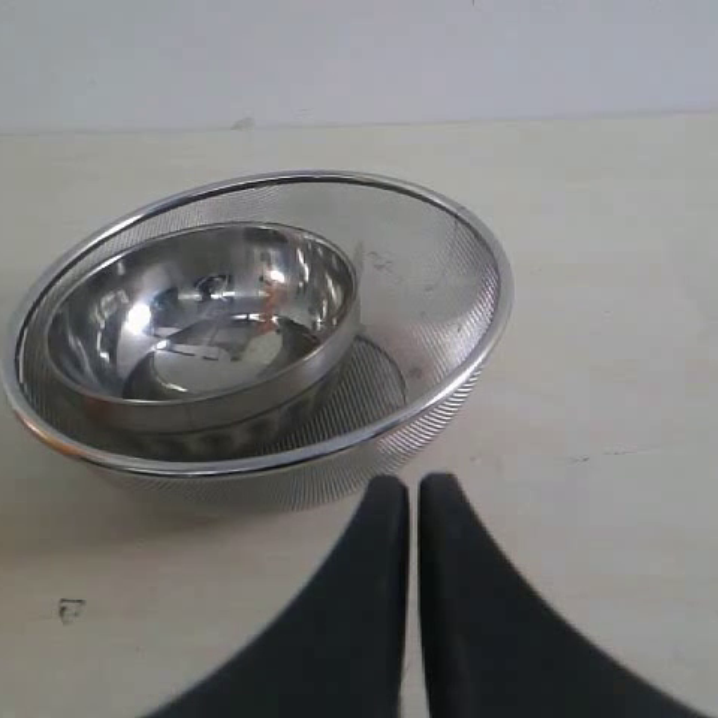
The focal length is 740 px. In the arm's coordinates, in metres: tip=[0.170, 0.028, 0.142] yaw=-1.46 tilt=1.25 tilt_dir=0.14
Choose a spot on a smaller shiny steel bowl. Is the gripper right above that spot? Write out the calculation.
Smaller shiny steel bowl: at (210, 328)
Spot straight below the gripper: below the picture
Offset right in the picture ≈ -0.101 m
Offset up in the picture ≈ 0.186 m
Picture right, in the arm's axes = (cos(yaw), sin(yaw)) = (cos(-1.46), sin(-1.46)) = (0.111, -0.994)
Picture up, in the arm's axes = (-sin(yaw), cos(yaw)) = (0.994, 0.111)
Move = offset right × picture right + offset up × picture up = -0.101 × (0.111, -0.994) + 0.186 × (0.994, 0.111) = (0.174, 0.121) m
New position = tip + move = (0.170, 0.028) + (0.174, 0.121) = (0.344, 0.149) m
Distance to move = √(0.174² + 0.121²) = 0.212 m
Lined up (within 0.02 m)? 0.212 ≥ 0.02, so no
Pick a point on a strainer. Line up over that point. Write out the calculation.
Strainer: at (433, 269)
Spot straight below the gripper: below the picture
Offset right in the picture ≈ 0.000 m
Offset up in the picture ≈ 0.221 m
Picture right, in the arm's axes = (cos(yaw), sin(yaw)) = (cos(-1.46), sin(-1.46)) = (0.111, -0.994)
Picture up, in the arm's axes = (-sin(yaw), cos(yaw)) = (0.994, 0.111)
Move = offset right × picture right + offset up × picture up = 0.000 × (0.111, -0.994) + 0.221 × (0.994, 0.111) = (0.220, 0.025) m
New position = tip + move = (0.170, 0.028) + (0.220, 0.025) = (0.390, 0.053) m
Distance to move = √(0.220² + 0.025²) = 0.221 m
Already lined up (within 0.02 m)? 0.221 ≥ 0.02, so no
